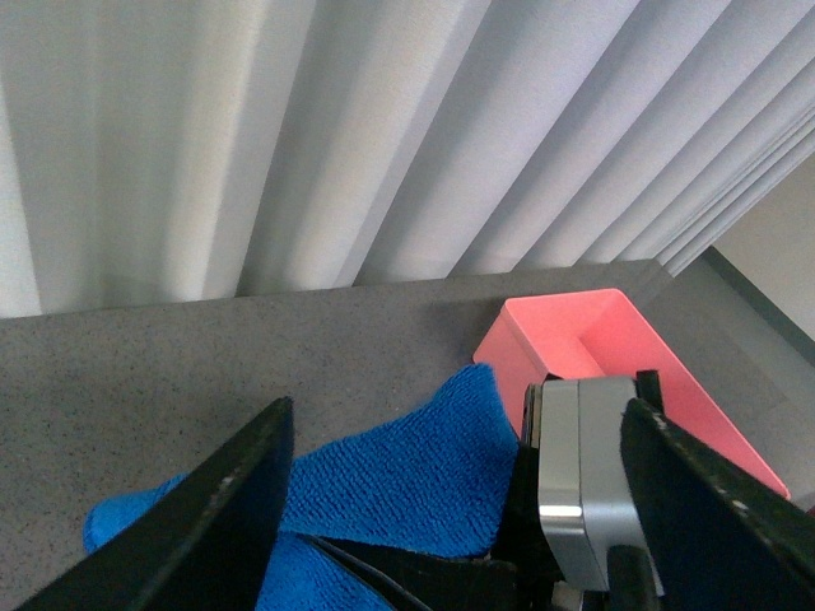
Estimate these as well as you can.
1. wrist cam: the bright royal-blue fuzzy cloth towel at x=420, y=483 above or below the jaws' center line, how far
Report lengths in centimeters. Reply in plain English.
6.4 centimetres down in the tool frame.
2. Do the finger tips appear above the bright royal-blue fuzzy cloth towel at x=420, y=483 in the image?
Yes.
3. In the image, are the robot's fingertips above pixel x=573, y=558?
Yes.
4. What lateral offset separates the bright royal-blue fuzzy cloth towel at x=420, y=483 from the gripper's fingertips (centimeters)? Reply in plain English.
It's 0.4 centimetres left.
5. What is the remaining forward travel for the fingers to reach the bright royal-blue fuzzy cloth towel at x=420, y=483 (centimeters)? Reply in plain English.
Roughly 4.1 centimetres ahead of the tips.
